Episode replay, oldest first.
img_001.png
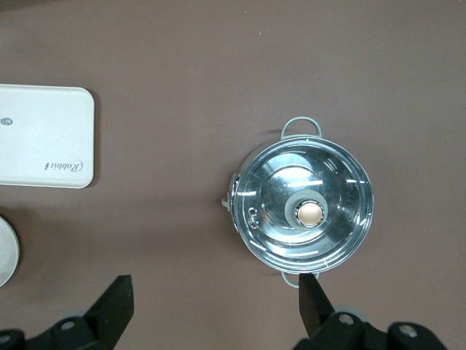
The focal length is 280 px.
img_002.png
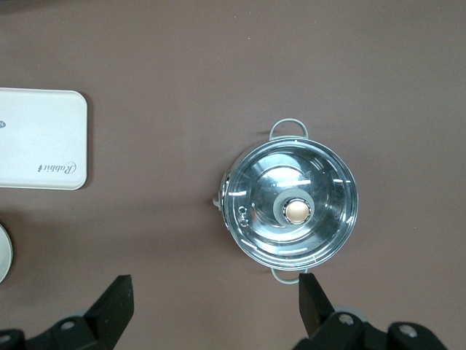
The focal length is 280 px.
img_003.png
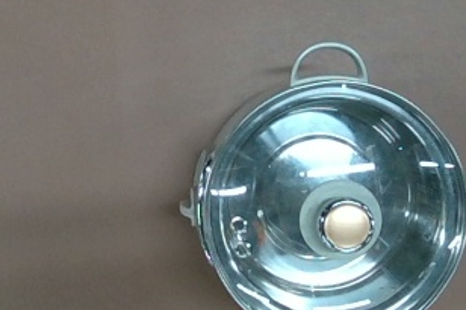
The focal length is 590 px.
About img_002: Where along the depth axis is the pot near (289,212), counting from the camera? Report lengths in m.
~0.466 metres
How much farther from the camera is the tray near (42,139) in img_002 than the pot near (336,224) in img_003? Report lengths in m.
0.138 metres
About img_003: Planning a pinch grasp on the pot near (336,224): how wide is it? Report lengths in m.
~0.253 metres
